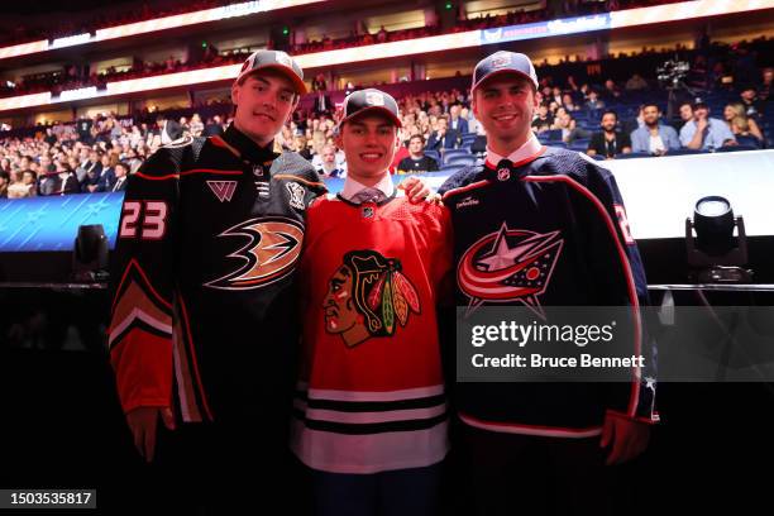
The real-world width of the young man wearing white cap at (214, 294) is close to 0.50 m.
The young man wearing white cap at (214, 294) and the red chicago blackhawks jersey at (372, 335) sit about 0.45 m from each other.
The range from the camera to the red chicago blackhawks jersey at (372, 335) is 1.48 m.
The longest side of the red chicago blackhawks jersey at (372, 335) is approximately 0.74 m.
Judging from the image, the navy columbus blue jackets jersey at (572, 280) is about 0.78 m long.
